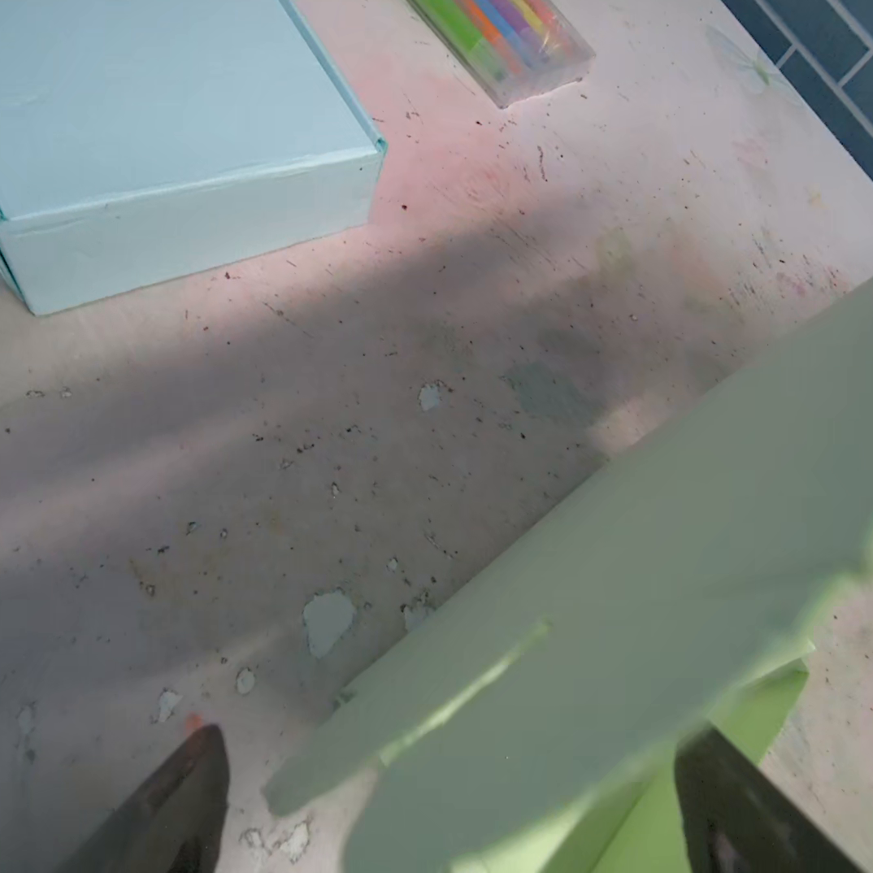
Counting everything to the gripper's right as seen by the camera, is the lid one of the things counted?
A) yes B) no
B) no
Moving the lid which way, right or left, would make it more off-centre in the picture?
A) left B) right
A) left
